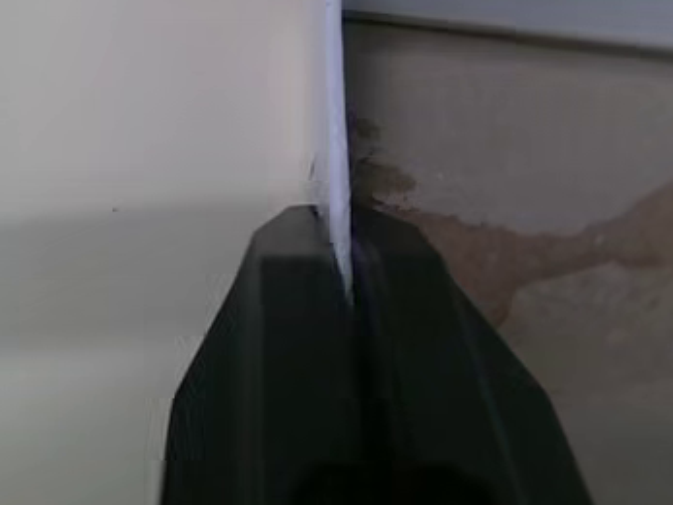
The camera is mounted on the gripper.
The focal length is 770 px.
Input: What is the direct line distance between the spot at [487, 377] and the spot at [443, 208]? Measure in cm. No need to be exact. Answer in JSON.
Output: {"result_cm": 4}
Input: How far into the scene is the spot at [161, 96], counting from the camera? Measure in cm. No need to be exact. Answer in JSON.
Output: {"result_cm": 10}
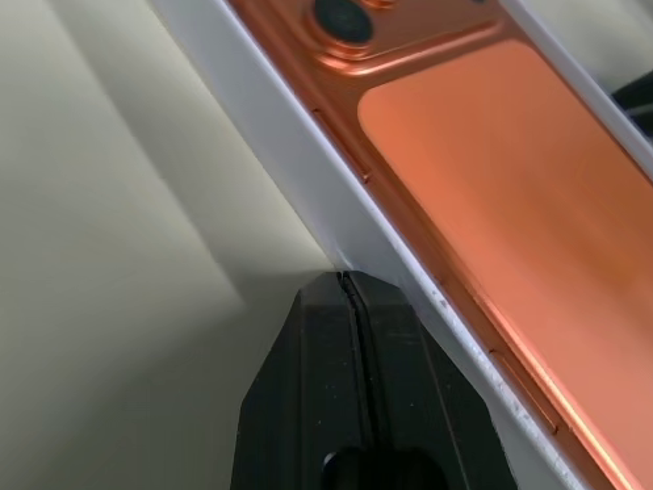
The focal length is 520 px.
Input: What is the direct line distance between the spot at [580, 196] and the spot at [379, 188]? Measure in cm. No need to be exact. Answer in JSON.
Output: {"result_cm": 5}
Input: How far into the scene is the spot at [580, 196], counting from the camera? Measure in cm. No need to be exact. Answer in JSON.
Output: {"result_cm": 11}
